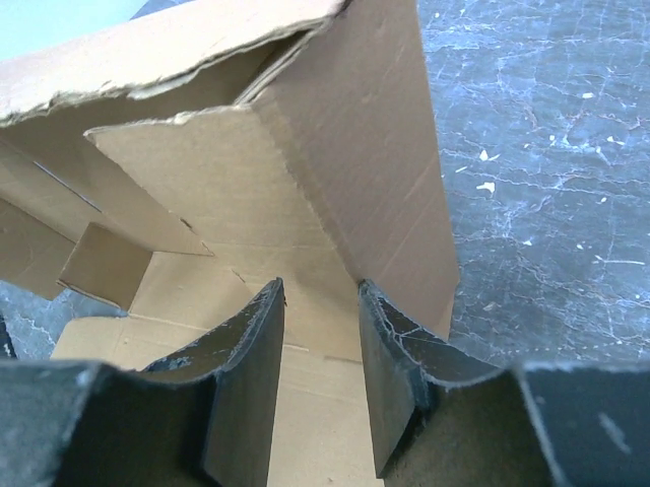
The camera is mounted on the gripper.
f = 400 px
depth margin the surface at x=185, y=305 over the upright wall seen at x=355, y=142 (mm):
193
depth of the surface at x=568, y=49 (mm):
277
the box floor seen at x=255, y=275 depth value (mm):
175
